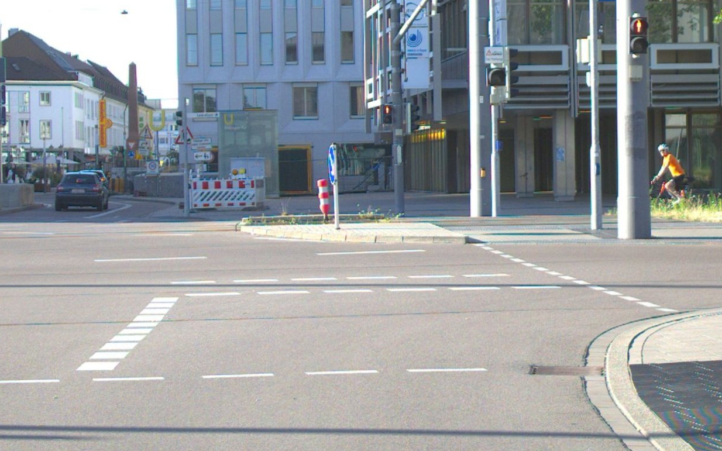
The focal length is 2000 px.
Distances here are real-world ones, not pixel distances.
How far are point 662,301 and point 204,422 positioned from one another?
30.4 feet

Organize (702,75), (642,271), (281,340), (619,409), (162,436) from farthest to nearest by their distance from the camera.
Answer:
(702,75)
(642,271)
(281,340)
(619,409)
(162,436)

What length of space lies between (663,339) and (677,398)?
3549 millimetres

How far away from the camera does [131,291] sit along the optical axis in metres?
21.3

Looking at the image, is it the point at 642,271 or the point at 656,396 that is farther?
the point at 642,271

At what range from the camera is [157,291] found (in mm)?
21215

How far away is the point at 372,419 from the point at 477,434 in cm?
85

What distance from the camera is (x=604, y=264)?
965 inches

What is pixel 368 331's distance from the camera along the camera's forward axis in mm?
16480

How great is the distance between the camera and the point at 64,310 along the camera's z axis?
62.4ft

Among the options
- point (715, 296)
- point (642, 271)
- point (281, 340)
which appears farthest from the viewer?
point (642, 271)

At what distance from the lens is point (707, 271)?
23.5 meters

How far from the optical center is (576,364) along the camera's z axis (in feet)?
46.4

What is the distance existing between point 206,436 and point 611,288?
11.3m

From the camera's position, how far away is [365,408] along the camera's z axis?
38.4ft

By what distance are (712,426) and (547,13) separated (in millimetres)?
56327

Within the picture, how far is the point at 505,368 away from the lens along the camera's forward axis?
1367 centimetres

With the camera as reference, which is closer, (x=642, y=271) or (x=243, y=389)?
(x=243, y=389)

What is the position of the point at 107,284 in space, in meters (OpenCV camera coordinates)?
(-2.82, 0.65, 22.37)

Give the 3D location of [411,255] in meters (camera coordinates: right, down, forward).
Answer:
(0.66, 0.40, 26.35)

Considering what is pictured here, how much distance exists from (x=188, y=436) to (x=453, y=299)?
31.7 ft

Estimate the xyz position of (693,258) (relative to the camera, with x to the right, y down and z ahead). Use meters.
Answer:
(4.20, 0.42, 25.35)

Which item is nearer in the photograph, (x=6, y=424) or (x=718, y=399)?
(x=6, y=424)
